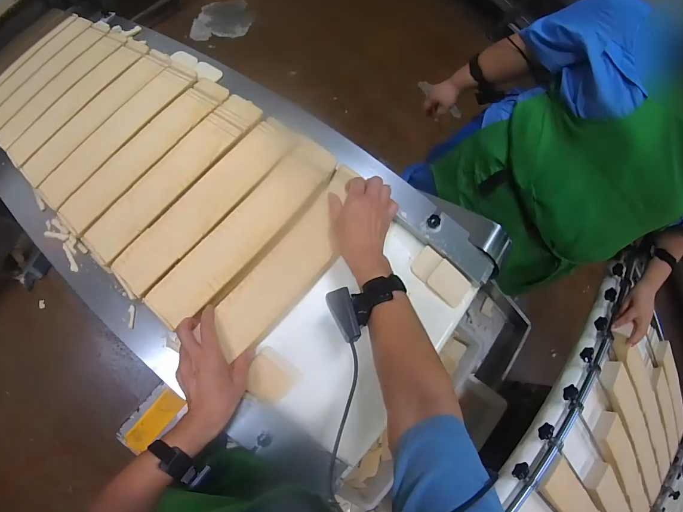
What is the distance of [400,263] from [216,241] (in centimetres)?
31.7

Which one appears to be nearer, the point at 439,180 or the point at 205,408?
the point at 205,408

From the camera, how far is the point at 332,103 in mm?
1919

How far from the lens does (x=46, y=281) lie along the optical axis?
1.259 m

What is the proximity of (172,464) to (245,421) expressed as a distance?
6.48 inches

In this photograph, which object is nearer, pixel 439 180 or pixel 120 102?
pixel 120 102

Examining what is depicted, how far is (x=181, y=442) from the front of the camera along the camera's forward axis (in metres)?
0.378

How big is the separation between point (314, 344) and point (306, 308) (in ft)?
0.198

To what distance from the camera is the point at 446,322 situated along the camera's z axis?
640 millimetres

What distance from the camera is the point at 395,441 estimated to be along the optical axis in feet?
1.174

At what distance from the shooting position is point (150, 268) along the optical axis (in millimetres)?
509

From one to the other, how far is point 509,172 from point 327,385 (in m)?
0.543

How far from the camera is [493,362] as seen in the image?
5.486 feet

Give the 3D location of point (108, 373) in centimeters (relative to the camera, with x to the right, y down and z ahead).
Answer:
(-96.9, 48.7, 125.6)

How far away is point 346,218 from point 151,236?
12.03 inches

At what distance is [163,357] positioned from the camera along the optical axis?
0.532m

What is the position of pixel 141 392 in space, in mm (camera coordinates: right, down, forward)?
(-770, 529, 1206)

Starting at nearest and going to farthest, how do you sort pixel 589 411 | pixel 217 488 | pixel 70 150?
pixel 217 488 < pixel 70 150 < pixel 589 411

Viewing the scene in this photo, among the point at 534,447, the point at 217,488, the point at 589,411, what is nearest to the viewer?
the point at 217,488

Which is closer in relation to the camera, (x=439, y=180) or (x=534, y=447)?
(x=534, y=447)

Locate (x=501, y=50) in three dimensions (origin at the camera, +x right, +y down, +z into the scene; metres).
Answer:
(0.367, -0.458, 0.668)

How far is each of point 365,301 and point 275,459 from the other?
294 millimetres

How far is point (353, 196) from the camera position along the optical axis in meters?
0.553
